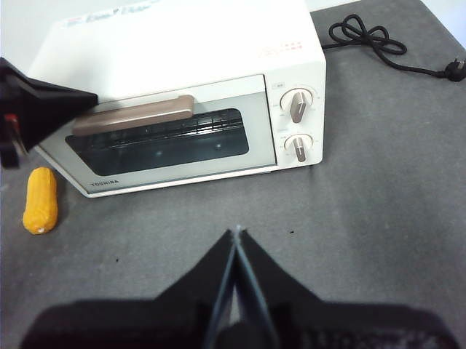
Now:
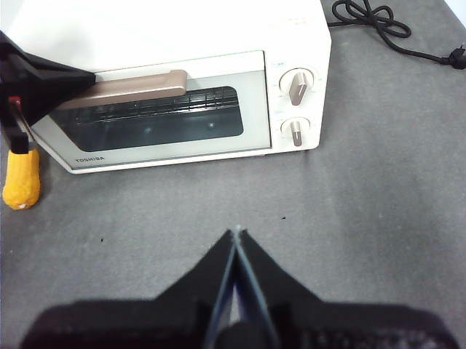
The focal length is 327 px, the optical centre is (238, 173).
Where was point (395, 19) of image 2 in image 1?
[390, 37]
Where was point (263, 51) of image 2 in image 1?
[263, 74]
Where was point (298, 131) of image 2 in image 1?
[301, 147]
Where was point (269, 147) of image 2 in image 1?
[275, 164]
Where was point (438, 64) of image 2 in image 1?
[435, 77]
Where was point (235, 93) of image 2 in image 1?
[240, 114]
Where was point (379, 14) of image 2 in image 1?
[375, 34]
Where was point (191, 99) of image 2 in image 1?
[198, 123]
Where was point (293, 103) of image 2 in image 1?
[294, 121]
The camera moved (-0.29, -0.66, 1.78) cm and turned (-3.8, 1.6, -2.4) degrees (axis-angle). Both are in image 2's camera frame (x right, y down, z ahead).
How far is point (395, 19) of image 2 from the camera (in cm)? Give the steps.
Same point in image 1: (390, 37)
Lens distortion: small
Without the rotation = (390, 37) rotated by (3.8, -1.6, 2.4) degrees = (389, 19)
Shift in x = 389 − 395 = -6 px, too small to triangulate
Estimated depth ≈ 62.2 cm
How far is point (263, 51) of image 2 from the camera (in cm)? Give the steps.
Same point in image 1: (263, 74)
Lens distortion: small
Without the rotation = (263, 74) rotated by (3.8, -1.6, 2.4) degrees = (259, 51)
Shift in x = 259 − 263 = -4 px, too small to triangulate
Estimated depth ≈ 31.6 cm
